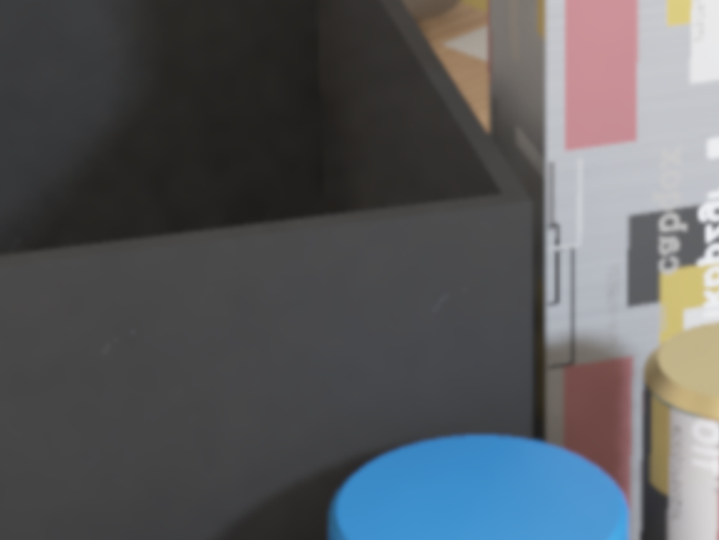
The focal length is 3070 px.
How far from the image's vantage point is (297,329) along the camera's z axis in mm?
836

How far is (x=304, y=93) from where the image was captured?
108.7 centimetres

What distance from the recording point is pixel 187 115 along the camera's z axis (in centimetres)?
108.1

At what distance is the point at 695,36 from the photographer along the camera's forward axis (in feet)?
2.876

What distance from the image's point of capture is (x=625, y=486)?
3.078 ft

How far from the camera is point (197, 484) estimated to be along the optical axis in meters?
0.850

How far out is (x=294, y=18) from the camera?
1.073m

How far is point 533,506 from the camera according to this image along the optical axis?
0.818 meters
